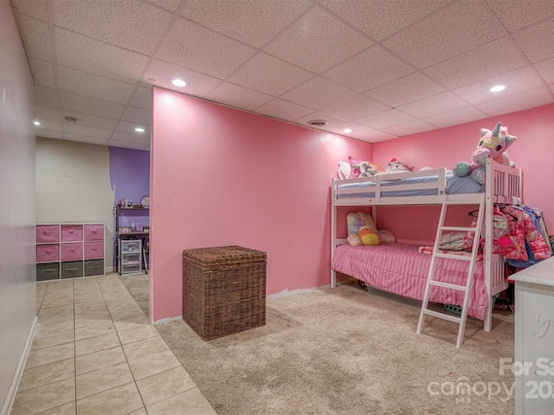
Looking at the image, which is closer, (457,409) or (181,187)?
(457,409)

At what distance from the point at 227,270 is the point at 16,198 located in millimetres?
1527

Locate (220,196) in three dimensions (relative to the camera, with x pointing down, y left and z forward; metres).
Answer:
(-0.12, 0.63, 3.19)

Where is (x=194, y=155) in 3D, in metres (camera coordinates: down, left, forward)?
(-0.55, 0.86, 3.00)

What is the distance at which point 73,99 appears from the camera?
10.2 ft

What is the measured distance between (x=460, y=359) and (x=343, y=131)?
10.1 feet

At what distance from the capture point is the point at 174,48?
2.11 m

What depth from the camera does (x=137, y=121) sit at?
12.4ft

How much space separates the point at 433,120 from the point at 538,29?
1.80m

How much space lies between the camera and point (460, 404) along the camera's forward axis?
1562mm

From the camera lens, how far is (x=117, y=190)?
5310 millimetres

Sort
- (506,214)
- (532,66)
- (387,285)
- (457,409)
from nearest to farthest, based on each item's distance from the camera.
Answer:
(457,409)
(532,66)
(506,214)
(387,285)

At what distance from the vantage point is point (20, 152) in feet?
6.84

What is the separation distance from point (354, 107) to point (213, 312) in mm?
2595

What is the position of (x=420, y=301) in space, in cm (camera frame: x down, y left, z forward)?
(111, -169, 325)

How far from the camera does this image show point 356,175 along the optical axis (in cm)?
395

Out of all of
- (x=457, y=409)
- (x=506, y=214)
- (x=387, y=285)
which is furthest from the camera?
(x=387, y=285)

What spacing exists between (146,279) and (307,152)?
3.23 m

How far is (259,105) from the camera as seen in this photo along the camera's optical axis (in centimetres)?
321

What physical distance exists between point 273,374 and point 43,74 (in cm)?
313

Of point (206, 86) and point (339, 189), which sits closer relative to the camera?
point (206, 86)

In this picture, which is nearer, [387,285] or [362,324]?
[362,324]

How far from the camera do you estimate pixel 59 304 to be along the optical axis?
3.37 meters
